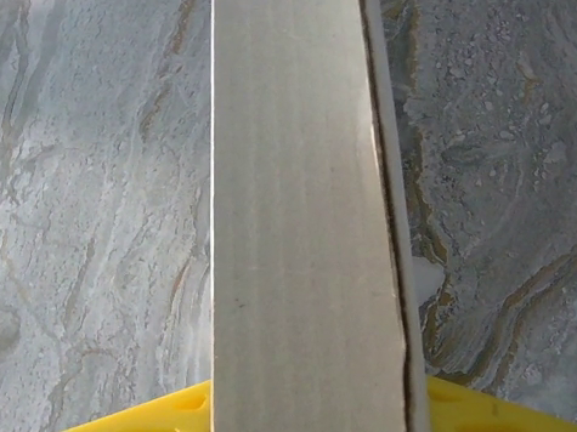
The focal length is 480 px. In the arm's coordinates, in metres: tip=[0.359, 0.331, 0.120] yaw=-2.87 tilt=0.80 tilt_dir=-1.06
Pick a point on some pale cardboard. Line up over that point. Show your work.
Pale cardboard: pixel (320, 421)
Where the gripper would land: (317, 398)
Offset right in the picture ~ 0.008 m
Offset up in the picture ~ -0.002 m
Picture right, in the arm's axes = (cos(yaw), sin(yaw)) = (cos(-2.87), sin(-2.87)) = (-0.963, -0.268)
Picture up, in the arm's axes = (-sin(yaw), cos(yaw)) = (0.268, -0.963)
Move = offset right * picture right + offset up * picture up = 0.008 * (-0.963, -0.268) + (-0.002) * (0.268, -0.963) = (-0.008, 0.000) m
Goal = tip + move = (0.359, 0.331) + (-0.008, 0.000) = (0.351, 0.331) m
Length of the move = sqrt((-0.008)**2 + 0.000**2) = 0.008 m
Lined up before the move (within 0.02 m)? 0.008 < 0.02, so yes
